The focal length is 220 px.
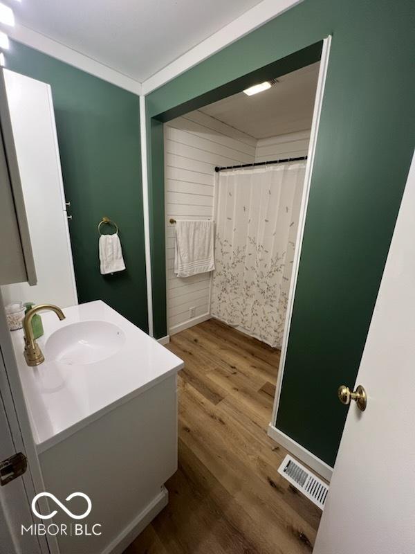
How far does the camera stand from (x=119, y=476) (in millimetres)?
830

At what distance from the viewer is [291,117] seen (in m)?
2.22

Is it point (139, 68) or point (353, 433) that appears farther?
point (139, 68)

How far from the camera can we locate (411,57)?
0.77 metres

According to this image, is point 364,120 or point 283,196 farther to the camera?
point 283,196

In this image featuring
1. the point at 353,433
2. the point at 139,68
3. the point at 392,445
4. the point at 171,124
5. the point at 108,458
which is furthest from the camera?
the point at 171,124

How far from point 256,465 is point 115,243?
1.85m

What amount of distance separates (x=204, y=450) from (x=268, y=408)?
59 cm

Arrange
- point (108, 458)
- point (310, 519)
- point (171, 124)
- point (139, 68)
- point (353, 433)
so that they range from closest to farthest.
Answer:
point (353, 433), point (108, 458), point (310, 519), point (139, 68), point (171, 124)

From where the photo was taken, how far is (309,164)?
1063mm

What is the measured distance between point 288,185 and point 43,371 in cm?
223

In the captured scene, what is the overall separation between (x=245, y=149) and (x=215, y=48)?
1589 millimetres

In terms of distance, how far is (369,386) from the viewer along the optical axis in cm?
59

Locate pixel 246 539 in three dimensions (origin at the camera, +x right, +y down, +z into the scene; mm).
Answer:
(178, 1195, 1009)

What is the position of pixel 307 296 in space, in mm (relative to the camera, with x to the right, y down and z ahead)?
(527, 104, 1165)

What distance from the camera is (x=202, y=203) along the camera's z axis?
8.52ft

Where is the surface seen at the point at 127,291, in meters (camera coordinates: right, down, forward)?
(-0.77, 0.14, 2.13)

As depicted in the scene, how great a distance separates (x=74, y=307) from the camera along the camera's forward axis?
142 centimetres

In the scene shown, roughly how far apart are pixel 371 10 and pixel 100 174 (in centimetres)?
173

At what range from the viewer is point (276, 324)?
2350 mm

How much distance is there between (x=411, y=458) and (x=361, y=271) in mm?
737

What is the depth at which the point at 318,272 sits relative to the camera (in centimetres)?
110

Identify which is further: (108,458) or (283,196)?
(283,196)
